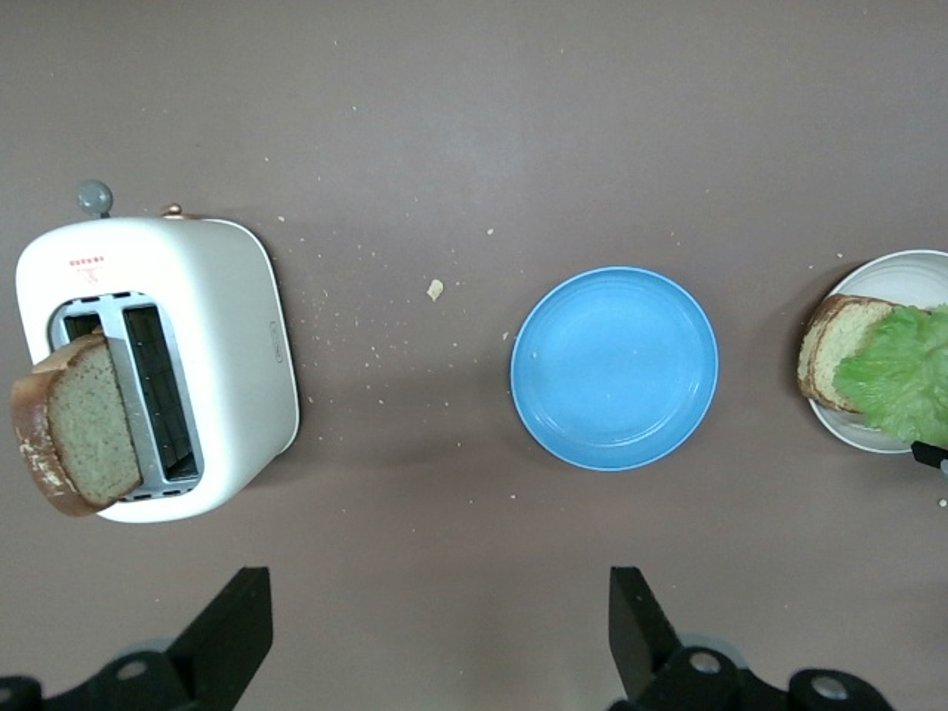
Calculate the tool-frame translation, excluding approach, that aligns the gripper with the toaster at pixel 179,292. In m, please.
0.20 m left / 0.09 m up.
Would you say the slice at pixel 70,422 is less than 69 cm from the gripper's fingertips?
Yes.
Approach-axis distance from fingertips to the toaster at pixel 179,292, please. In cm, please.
24 cm.
